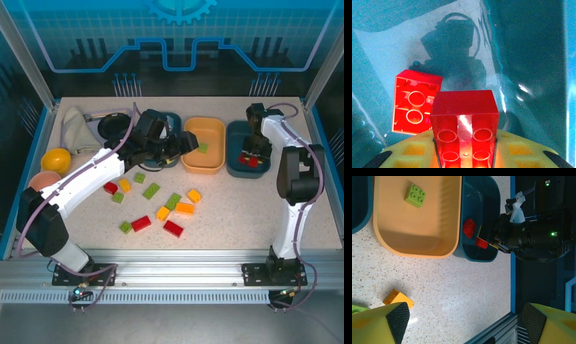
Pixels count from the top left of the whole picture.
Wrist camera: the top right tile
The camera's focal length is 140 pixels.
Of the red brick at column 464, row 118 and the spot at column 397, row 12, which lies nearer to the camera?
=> Pretty sure it's the red brick at column 464, row 118.
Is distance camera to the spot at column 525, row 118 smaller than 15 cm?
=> yep
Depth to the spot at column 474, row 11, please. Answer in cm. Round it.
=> It's 10 cm away.
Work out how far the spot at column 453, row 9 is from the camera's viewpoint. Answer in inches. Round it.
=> That's 4 in.
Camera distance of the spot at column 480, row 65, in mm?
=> Approximately 120 mm.
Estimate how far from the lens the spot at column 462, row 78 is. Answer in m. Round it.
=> It's 0.12 m away.
